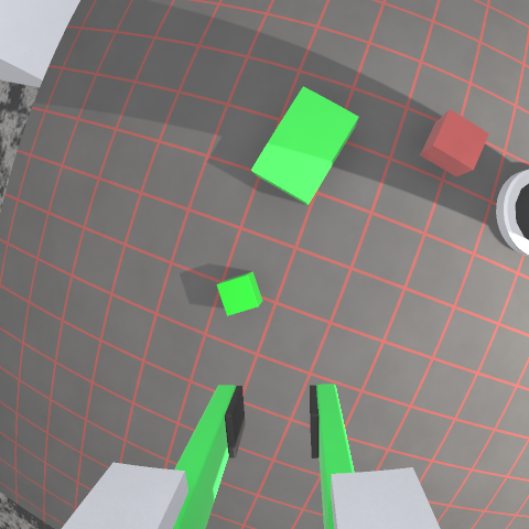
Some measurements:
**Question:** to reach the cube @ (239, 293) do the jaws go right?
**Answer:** Nope.

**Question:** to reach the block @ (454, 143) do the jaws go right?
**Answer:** Yep.

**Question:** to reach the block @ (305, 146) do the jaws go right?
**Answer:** Yep.

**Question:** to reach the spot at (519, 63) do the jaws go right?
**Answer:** Yep.

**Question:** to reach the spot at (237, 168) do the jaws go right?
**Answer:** Nope.

